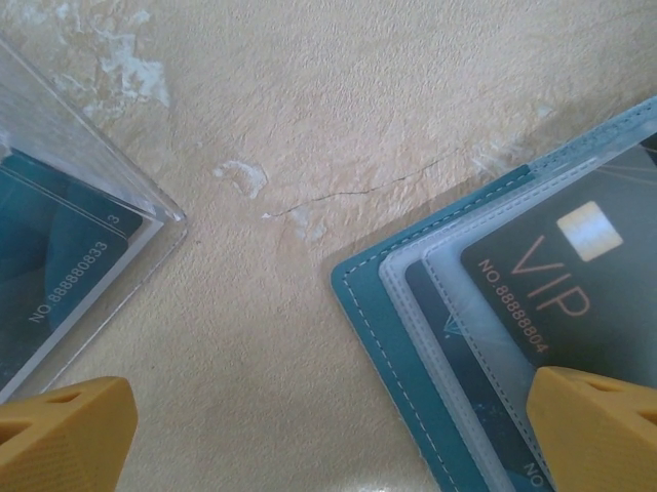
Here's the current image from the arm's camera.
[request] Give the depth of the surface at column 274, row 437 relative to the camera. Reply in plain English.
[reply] It's 10.8 centimetres away.
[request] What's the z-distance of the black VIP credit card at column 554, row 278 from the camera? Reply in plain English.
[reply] 8.9 centimetres.
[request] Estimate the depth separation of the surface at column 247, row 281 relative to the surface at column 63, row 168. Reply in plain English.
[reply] My estimate is 2.7 centimetres.
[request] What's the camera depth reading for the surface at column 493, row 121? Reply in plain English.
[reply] 10.7 centimetres or so.
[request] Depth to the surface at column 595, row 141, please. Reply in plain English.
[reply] About 9.5 centimetres from the camera.
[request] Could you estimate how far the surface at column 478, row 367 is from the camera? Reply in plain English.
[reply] Approximately 9.5 centimetres.
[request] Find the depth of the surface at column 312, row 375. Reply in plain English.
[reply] Estimated at 10.8 centimetres.
